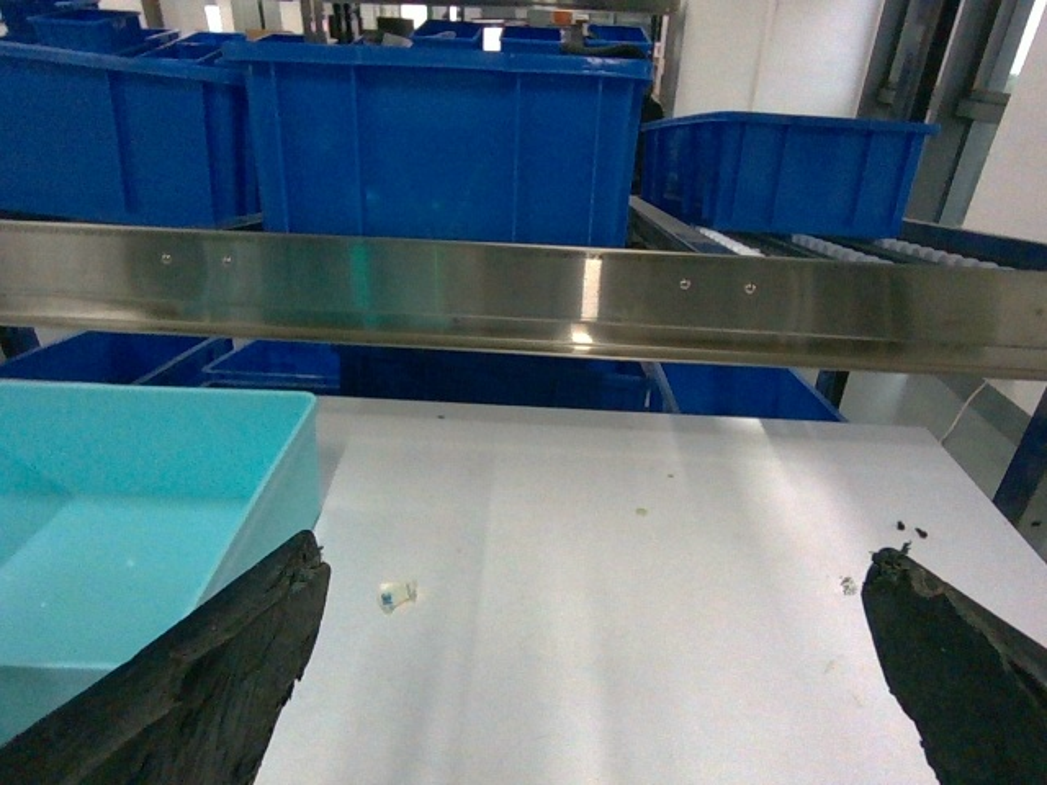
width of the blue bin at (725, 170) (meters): 0.173
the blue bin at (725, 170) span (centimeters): 44.8
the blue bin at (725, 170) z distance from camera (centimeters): 100.4
